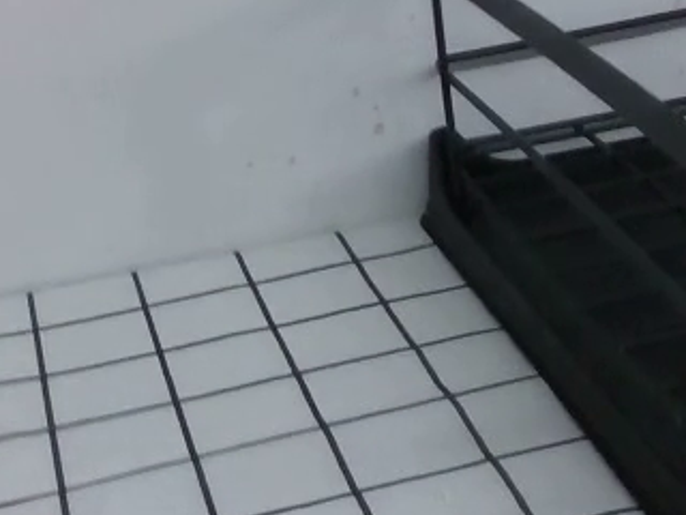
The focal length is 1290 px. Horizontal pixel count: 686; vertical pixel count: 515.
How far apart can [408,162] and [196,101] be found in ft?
0.345

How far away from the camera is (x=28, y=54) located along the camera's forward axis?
1.693ft

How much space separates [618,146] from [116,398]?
27.9 cm

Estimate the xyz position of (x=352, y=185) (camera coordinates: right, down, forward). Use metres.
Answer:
(0.004, -0.033, 0.595)

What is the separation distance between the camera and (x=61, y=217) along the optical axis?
559 millimetres

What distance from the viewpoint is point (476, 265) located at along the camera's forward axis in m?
0.552

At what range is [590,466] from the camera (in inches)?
18.01

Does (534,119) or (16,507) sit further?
(534,119)

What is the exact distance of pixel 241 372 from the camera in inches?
20.03

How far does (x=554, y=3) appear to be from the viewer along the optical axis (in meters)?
0.580

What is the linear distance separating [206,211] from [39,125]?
0.281 ft

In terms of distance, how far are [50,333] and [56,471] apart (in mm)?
94

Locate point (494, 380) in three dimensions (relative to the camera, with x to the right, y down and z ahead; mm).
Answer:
(58, 47, 501)

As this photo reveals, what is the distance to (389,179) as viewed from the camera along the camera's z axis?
599mm

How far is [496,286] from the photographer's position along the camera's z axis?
0.534 metres

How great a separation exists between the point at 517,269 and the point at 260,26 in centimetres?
14.4

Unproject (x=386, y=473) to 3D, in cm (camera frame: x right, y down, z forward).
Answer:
(1.5, 7.5, 45.3)

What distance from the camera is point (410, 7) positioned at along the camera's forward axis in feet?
1.825

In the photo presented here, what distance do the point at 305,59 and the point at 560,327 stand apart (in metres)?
0.160
